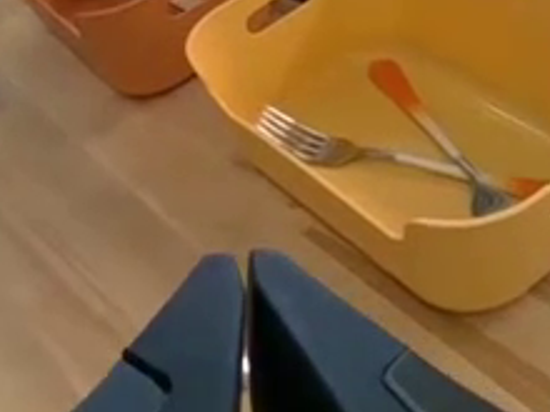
> Given point <511, 270> and point <28, 158>, return the one closer to the camera.
point <511, 270>
> From this vantage point, how far off is point <296, 116>, in centimeters? Leave out the unit.
46.8
> how far apart point <296, 116> and point <108, 181>
[centimeters] Leave out the unit.
11.6
> Tell me the distance from the viewpoint to point <173, 210>. [centimeters] Leave out the unit.
44.7
> Determine whether point <213, 163> is located at a distance greater than 20 cm from the camera. Reply YES or NO.
YES
> What's the distance to point <206, 31> from the camera position, in centimeters? Leave out the unit.
41.7
> How far are point <173, 210> and point <28, 158> from each other, in centimeters? Leave out the unit.
11.9
